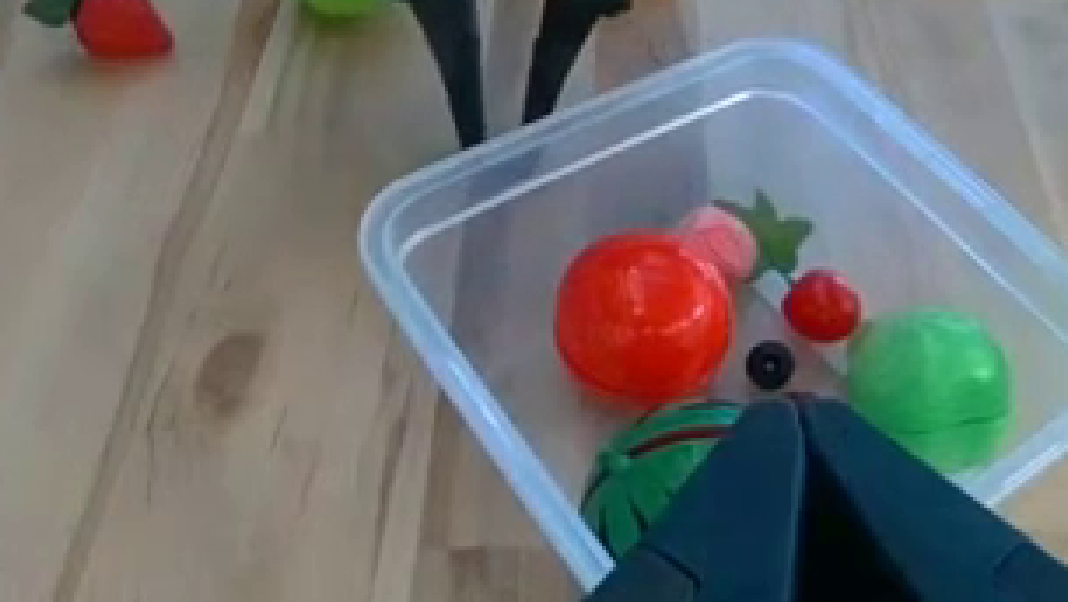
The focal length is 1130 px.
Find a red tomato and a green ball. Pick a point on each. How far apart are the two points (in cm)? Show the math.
Red tomato: at (646, 302), depth ≈ 33.0 cm
Green ball: at (933, 383), depth ≈ 30.5 cm
Offset in the image plane ≈ 8.1 cm
Depth offset = 33.0 − 30.5 = 2.5 cm
Straight-line distance = √(offset in the image plane² + depth offset²) = √(8.1² + 2.5²) = 8.5 cm
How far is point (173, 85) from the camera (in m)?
0.435
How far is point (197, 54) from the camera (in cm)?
44.8
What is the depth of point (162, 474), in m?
0.330
